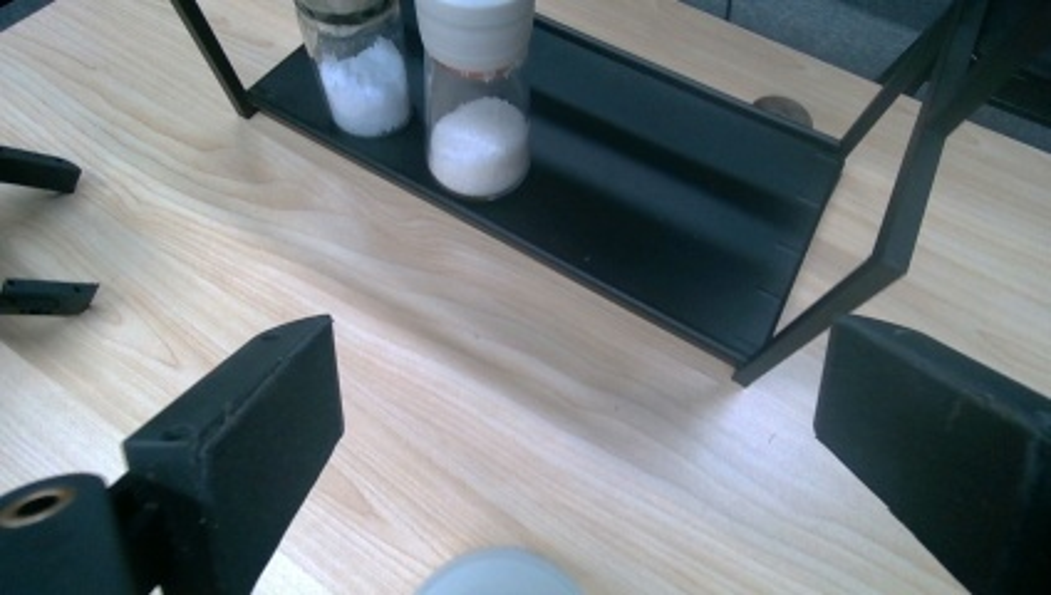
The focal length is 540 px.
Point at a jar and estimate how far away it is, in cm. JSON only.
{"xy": [353, 28], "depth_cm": 32.9}
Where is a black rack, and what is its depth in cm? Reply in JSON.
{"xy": [665, 204], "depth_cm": 40.2}
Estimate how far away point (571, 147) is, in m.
0.42
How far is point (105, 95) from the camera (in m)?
0.44
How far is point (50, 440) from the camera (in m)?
0.31
